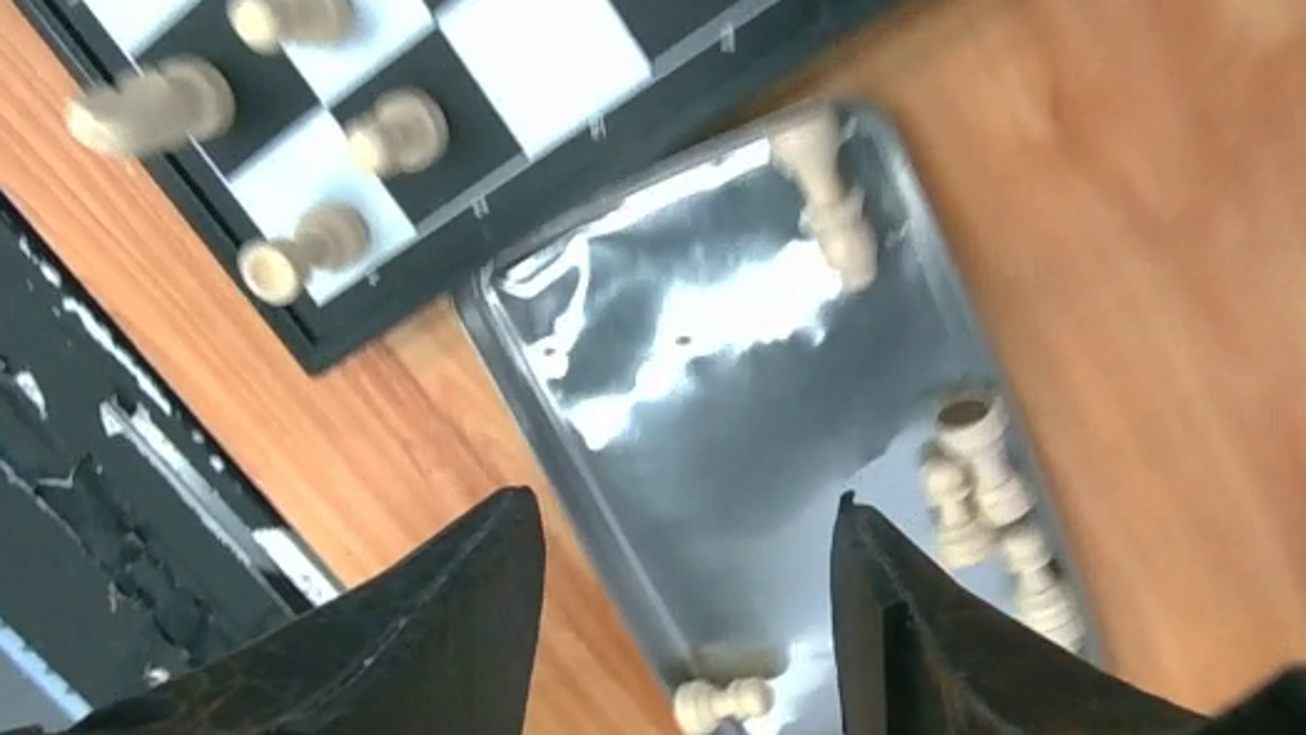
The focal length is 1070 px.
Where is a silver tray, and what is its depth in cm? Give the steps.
Position in the image: (724, 389)
Edges: (596, 567), (991, 355)
Size in pixels = sqrt((991 - 596)**2 + (567 - 355)**2) = 448 px
True size ~ 12.6 cm
Distance = focal length * true size / size in pixels = 1070 * 12.6 / 448 = 30.1 cm
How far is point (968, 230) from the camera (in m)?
0.256
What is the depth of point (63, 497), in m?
0.337
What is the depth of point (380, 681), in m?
0.084
